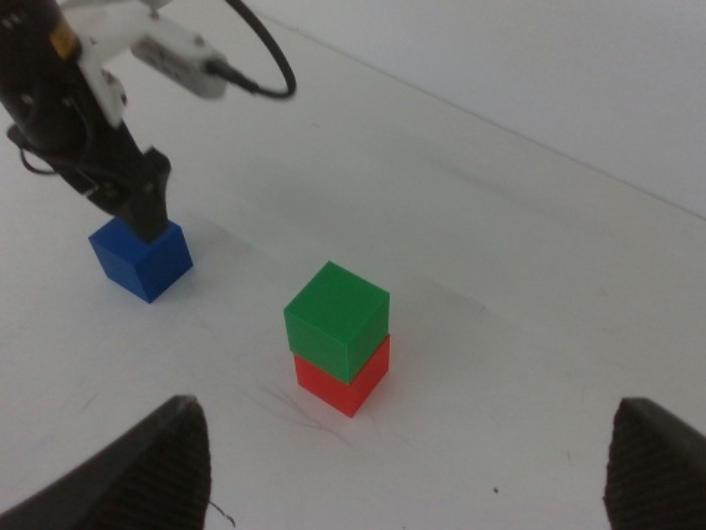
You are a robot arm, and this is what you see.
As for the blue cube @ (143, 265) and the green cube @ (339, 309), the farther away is the blue cube.
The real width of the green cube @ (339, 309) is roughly 6.6 centimeters.
